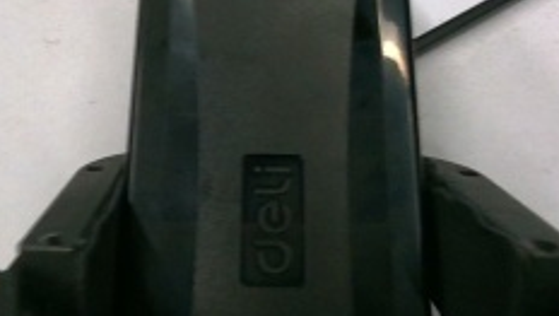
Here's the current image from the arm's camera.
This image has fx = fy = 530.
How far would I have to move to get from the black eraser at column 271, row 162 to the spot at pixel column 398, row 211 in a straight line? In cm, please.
Around 2.0 centimetres, point to point.
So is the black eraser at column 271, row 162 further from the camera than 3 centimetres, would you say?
Yes.
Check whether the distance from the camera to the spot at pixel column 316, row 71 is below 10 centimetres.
Yes.
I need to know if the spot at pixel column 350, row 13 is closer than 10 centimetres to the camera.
Yes.
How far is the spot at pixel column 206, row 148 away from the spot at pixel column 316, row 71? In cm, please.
Close to 2.1 centimetres.
